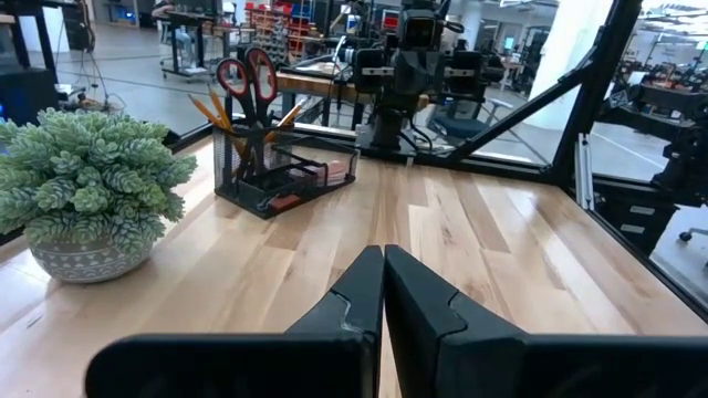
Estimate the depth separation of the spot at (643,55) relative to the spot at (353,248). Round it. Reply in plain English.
It's 366cm farther away.
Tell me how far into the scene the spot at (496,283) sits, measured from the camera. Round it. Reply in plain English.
Around 40cm.
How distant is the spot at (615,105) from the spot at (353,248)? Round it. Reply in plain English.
Estimated: 81cm.
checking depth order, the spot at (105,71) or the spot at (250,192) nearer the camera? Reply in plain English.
The spot at (250,192) sits closer.
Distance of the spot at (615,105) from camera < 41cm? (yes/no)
no
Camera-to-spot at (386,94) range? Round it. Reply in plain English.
Roughly 67cm.
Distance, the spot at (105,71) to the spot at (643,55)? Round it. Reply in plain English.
About 670cm, straight-line.
